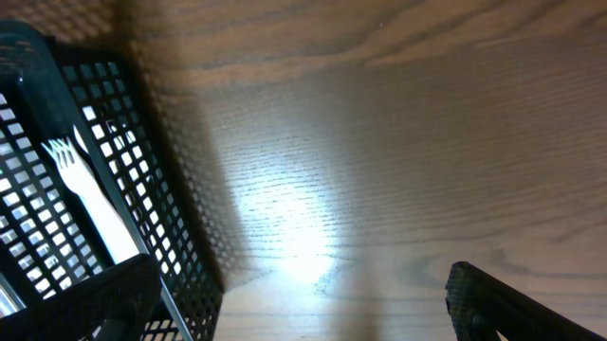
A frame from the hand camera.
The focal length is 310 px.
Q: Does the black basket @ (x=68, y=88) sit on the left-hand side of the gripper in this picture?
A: Yes
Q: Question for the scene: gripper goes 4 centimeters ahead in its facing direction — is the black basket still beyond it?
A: Yes
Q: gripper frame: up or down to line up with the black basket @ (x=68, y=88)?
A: Up
